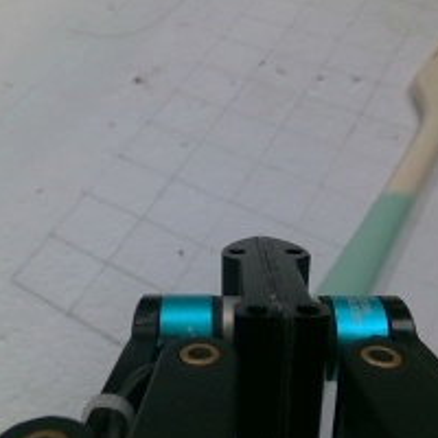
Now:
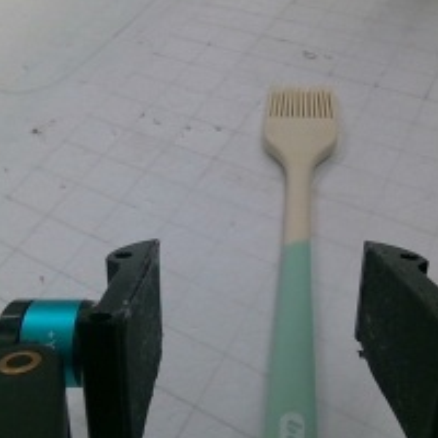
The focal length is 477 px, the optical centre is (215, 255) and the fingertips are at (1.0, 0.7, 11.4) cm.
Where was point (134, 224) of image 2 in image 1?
[281, 189]
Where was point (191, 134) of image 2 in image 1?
[326, 85]
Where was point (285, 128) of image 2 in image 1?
out of view
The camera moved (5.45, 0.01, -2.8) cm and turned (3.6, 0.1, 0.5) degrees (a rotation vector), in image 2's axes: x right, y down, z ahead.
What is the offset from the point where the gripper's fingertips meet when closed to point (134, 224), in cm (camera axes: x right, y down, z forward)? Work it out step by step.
In image 1: (281, 189)
Lens distortion: small
Corrected for the turn = (281, 189) rotated by (-3.6, -0.1, -0.5) degrees = (279, 219)
Disparity in x = 279 - 134 = 145 px
Pixels from centre = 279 - 215 = 64 px
Depth = (focal length * move right - pixels from centre * move ahead) / disparity = (477 * 5.45 - 64 * (-2.8)) / 145 = (2599.65 - (-179.2)) / 145 = 2778.85 / 145 = 19.2 cm
Right of the camera = (x - centre x) * depth / focal length = (134 - 215) * 19.2 / 477 = -3.3 cm
Down from the camera = (y - centre y) * depth / focal length = (224 - 255) * 19.2 / 477 = -1.2 cm
From the fingertips = (right, down, depth) - fingertips = (-3.3, -1.2, 19.2) - (1.0, 0.7, 11.4) = (-4.3, -1.9, 7.8) cm
Would the fingertips close on that exact spot? no
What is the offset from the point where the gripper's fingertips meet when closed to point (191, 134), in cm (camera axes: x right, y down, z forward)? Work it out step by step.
In image 1: (326, 85)
Lens distortion: small
Corrected for the turn = (326, 85) rotated by (-3.6, -0.1, -0.5) degrees = (322, 117)
Disparity in x = 322 - 191 = 131 px
Pixels from centre = 322 - 215 = 107 px
Depth = (focal length * move right - pixels from centre * move ahead) / disparity = (477 * 5.45 - 107 * (-2.8)) / 131 = (2599.65 - (-299.6)) / 131 = 2899.25 / 131 = 22.1 cm
Right of the camera = (x - centre x) * depth / focal length = (191 - 215) * 22.1 / 477 = -1.1 cm
Down from the camera = (y - centre y) * depth / focal length = (134 - 255) * 22.1 / 477 = -5.6 cm
From the fingertips = (right, down, depth) - fingertips = (-1.1, -5.6, 22.1) - (1.0, 0.7, 11.4) = (-2.1, -6.3, 10.7) cm
Would the fingertips close on that exact spot? no
